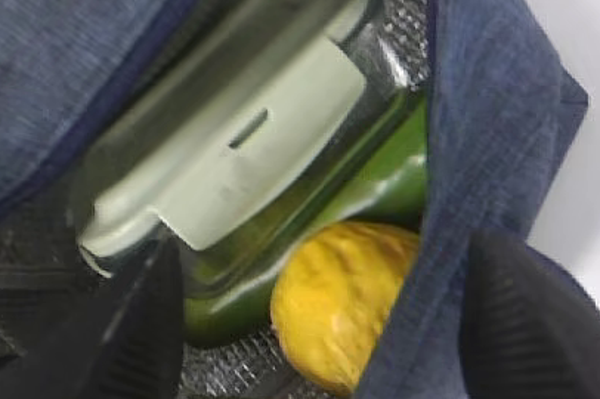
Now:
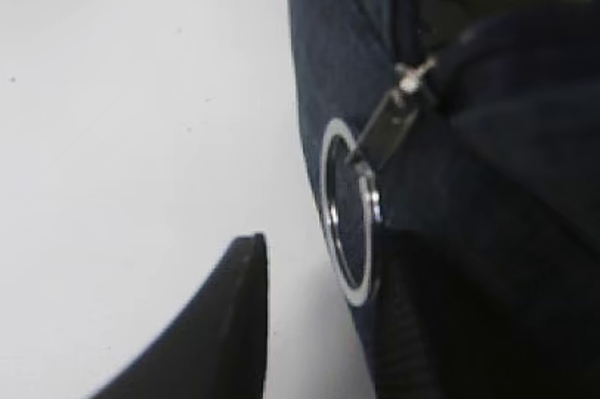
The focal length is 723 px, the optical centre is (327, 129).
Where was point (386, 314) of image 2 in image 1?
on the gripper
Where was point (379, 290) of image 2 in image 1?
on the gripper
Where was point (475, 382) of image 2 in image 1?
on the gripper
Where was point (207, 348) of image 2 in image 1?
on the gripper
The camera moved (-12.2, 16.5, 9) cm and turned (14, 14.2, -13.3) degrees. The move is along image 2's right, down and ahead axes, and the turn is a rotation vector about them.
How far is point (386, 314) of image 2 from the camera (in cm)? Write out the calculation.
In image 1: it moves with the camera, so can't triangulate
Estimated depth ≈ 10.5 cm
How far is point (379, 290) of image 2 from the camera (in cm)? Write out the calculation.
In image 1: it moves with the camera, so can't triangulate
Estimated depth ≈ 11.1 cm
